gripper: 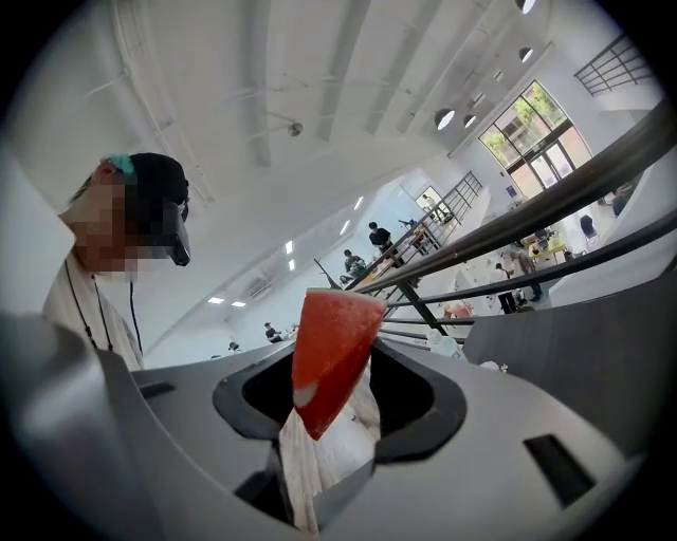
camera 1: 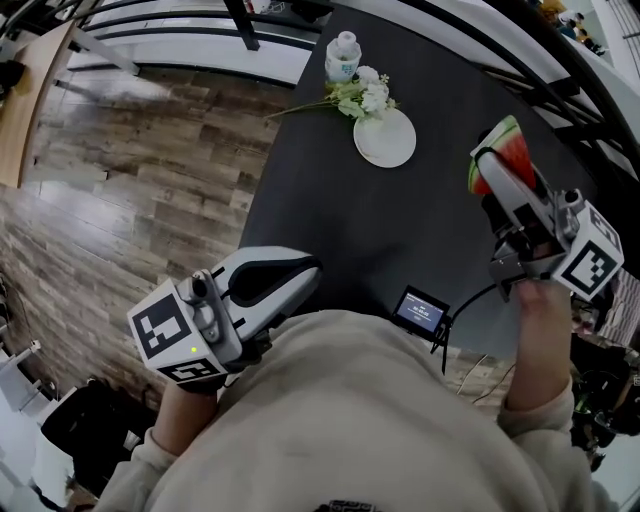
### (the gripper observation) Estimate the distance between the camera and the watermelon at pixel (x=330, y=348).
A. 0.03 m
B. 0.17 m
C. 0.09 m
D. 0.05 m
C

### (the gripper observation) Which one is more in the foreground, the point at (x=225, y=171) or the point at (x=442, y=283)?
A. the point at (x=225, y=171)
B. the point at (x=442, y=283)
A

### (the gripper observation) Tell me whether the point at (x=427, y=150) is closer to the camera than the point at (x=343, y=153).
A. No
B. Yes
A

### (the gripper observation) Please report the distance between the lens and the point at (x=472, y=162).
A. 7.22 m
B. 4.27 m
B

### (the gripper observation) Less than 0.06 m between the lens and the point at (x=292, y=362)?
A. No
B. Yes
A

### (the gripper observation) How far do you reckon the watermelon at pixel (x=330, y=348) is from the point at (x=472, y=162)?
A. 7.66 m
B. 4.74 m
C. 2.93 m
A

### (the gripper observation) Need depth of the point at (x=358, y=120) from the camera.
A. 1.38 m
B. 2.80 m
B

